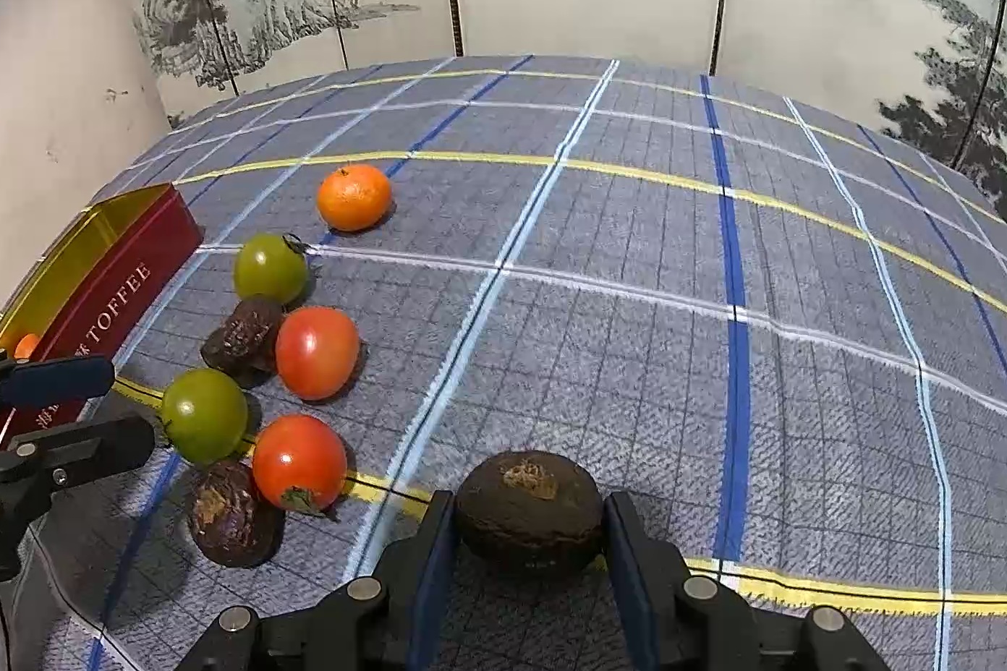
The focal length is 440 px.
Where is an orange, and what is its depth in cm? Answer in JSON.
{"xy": [353, 199], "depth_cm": 19.7}
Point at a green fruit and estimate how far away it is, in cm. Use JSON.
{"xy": [205, 407], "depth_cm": 12.2}
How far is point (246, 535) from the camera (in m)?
0.108
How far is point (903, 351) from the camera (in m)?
0.158
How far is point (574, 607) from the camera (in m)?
0.113
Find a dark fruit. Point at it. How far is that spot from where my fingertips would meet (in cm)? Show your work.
Where the fingertips would meet: at (532, 513), depth: about 12.9 cm
Dark fruit: at (526, 508), depth: about 10.2 cm
Ahead = object depth - fingertip depth = 10.2 - 12.9 = -2.7 cm
Right of the fingertips: about -0.2 cm
Down from the fingertips: about -0.9 cm
Distance = sqrt(ahead^2 + right^2 + down^2) = sqrt((-2.7)^2 + (-0.2)^2 + (-0.9)^2) = 2.9 cm
